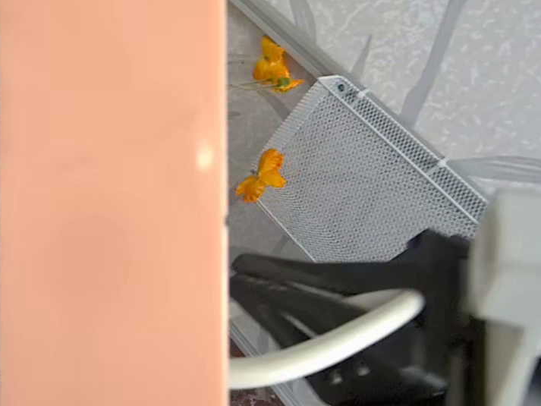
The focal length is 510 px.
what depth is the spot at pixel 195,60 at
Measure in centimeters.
That's 6.6 centimeters.
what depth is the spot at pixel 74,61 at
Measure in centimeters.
That's 6.2 centimeters.
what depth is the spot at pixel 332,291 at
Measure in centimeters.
That's 24.5 centimeters.
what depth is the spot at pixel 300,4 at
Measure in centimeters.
That's 79.9 centimeters.
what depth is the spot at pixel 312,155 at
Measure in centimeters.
That's 82.2 centimeters.
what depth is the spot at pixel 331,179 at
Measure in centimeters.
That's 81.9 centimeters.
